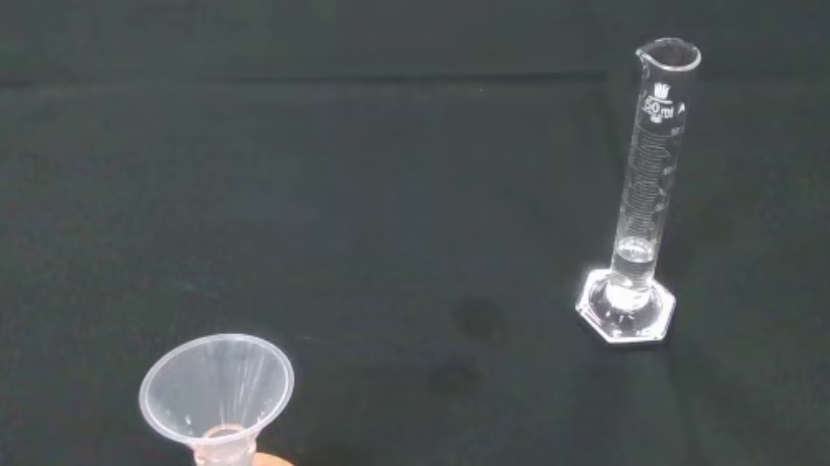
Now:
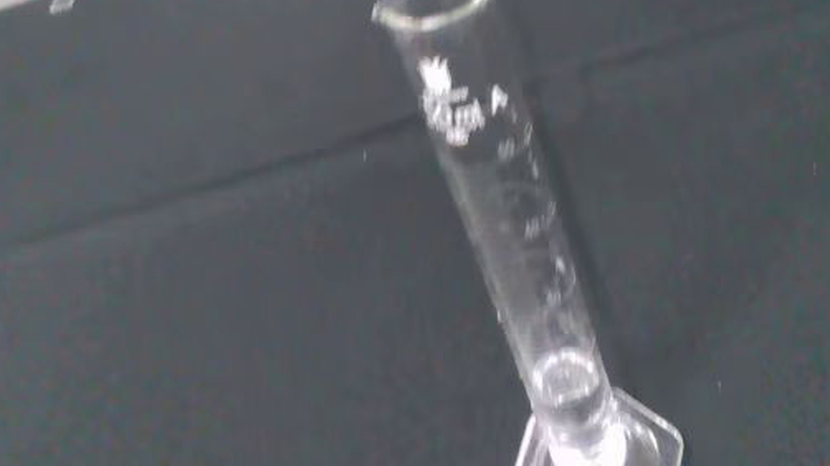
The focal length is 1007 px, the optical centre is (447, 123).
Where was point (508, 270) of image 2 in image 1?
[641, 188]
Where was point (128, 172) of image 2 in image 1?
[303, 53]
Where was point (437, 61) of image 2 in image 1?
[665, 86]
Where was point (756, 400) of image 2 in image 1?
[716, 294]
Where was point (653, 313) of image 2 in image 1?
[664, 235]
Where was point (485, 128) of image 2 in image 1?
[671, 119]
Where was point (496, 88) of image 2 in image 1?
[683, 104]
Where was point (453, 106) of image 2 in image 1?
[662, 106]
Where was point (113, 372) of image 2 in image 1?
[312, 185]
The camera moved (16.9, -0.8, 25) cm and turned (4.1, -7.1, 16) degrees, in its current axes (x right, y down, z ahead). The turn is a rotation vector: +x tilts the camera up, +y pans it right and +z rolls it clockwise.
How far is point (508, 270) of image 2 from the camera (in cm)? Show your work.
Same point in image 1: (641, 188)
Lens distortion: small
With the camera's turn undone = (641, 188) rotated by (-4.1, 7.1, -16) degrees = (795, 187)
Disparity in x = 795 − 508 = 287 px
Pixels from centre = 795 − 447 = 348 px
Depth = (focal length × move right − pixels from centre × move ahead) ÷ disparity = (1007 × 16.9 − 348 × 25) ÷ 287 = (17018.3 − 8700) ÷ 287 = 8318.3 ÷ 287 = 29.0 cm
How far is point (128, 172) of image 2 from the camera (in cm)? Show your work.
Same point in image 1: (303, 53)
Lens distortion: small
With the camera's turn undone = (303, 53) rotated by (-4.1, 7.1, -16) degrees = (424, 149)
Disparity in x = 424 − 128 = 296 px
Pixels from centre = 424 − 447 = -23 px
Depth = (focal length × move right − pixels from centre × move ahead) ÷ disparity = (1007 × 16.9 − (-23) × 25) ÷ 296 = (17018.3 − (-575)) ÷ 296 = 17593.3 ÷ 296 = 59.4 cm
